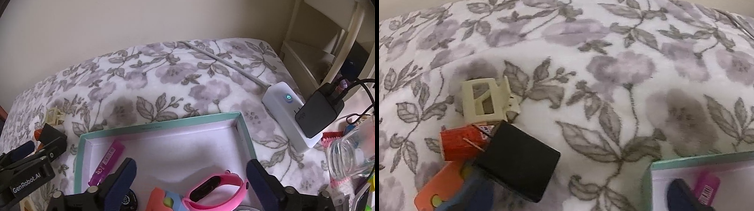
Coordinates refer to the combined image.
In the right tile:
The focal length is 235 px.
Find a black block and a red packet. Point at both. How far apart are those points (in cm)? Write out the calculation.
Black block: pixel (518, 160), depth ≈ 15.2 cm
Red packet: pixel (462, 147), depth ≈ 15.6 cm
Gap across the image ≈ 4.4 cm
Depth gap = 15.6 − 15.2 = 0.4 cm
Straight-line distance = √(gap across the image² + depth gap²) = √(4.4² + 0.4²) = 4.4 cm
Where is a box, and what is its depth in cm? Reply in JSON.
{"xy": [732, 158], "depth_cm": 15.6}
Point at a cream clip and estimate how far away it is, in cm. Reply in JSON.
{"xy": [484, 103], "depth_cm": 19.3}
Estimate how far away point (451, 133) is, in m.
0.16
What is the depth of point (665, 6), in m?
0.29
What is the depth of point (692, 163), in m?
0.16
